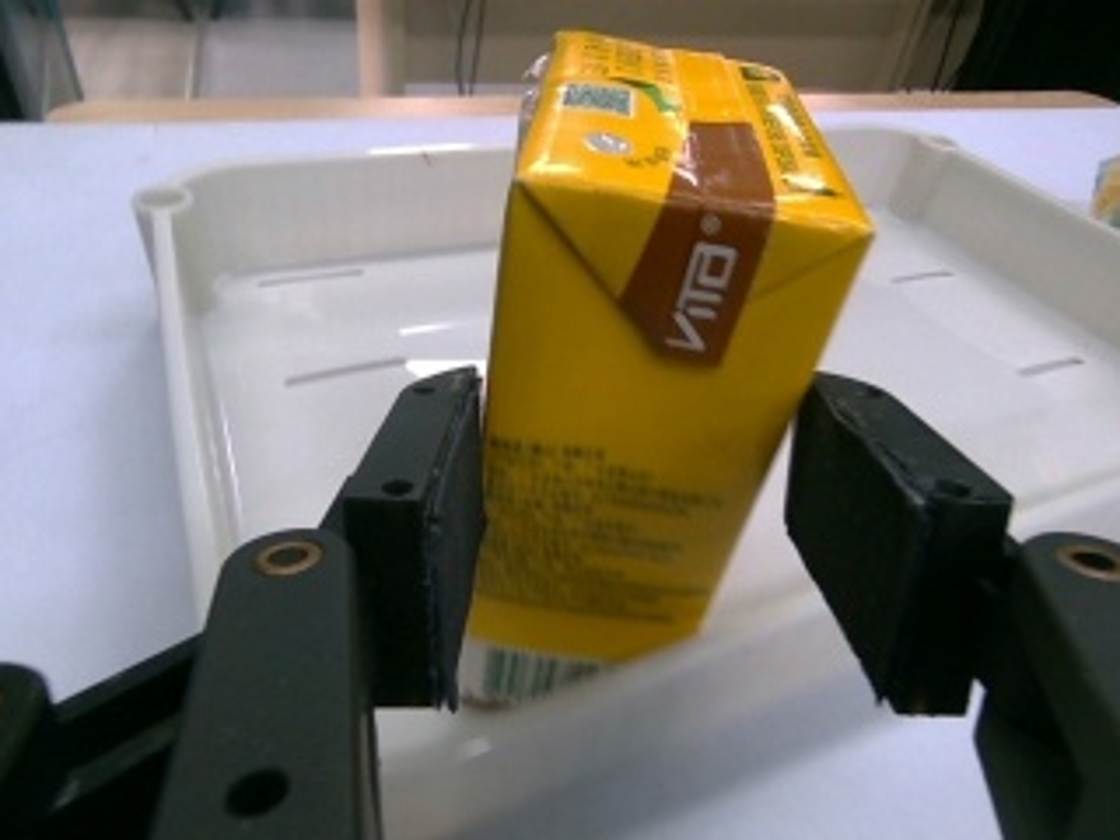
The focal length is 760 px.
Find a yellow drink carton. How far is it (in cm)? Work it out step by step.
Position in the image: (656, 351)
Edge pixels: (489, 362), (796, 409)
Size in the image = √((796 - 489)² + (409 - 362)²) = 311 px
Physical size ≈ 3.9 cm
Distance = focal length × physical size / size in the image = 760 × 3.9 / 311 = 9.5 cm
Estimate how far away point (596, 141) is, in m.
0.087
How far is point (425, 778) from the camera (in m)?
0.117
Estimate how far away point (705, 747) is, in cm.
15.2
